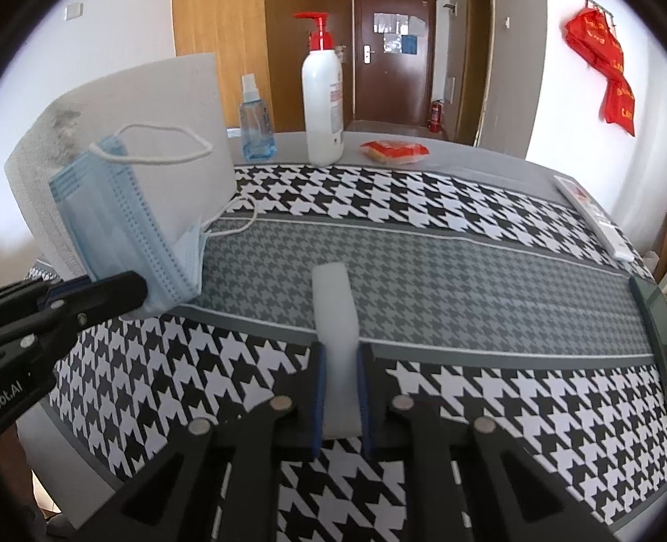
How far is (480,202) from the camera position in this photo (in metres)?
0.251

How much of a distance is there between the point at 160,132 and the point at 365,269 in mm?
178

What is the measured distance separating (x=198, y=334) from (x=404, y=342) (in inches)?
4.90

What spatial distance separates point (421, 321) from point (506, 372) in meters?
0.061

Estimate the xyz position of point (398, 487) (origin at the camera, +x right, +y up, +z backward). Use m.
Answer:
(0.028, -0.094, -0.087)

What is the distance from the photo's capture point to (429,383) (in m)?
0.124

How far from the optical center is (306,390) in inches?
3.33

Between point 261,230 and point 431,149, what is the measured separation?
0.295 meters

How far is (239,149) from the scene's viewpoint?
39.5 centimetres

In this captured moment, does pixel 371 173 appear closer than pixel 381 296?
No

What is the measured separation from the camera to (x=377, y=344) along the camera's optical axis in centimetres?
14.2

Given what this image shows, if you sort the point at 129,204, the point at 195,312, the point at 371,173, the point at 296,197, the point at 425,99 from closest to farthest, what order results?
the point at 129,204 < the point at 195,312 < the point at 296,197 < the point at 371,173 < the point at 425,99

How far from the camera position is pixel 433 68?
2.571m

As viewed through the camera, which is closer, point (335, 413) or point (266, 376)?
point (335, 413)

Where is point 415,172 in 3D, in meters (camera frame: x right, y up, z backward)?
(0.097, 0.118, -0.298)

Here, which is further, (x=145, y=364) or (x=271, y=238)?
(x=271, y=238)

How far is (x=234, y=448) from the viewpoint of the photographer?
6.3cm

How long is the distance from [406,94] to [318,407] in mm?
3840

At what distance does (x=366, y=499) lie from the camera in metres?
0.084

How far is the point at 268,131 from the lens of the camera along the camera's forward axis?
0.341 m

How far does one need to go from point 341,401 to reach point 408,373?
4.2 centimetres

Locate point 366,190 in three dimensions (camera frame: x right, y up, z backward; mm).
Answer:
(33, 82, -266)

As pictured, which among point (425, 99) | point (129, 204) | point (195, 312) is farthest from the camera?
point (425, 99)
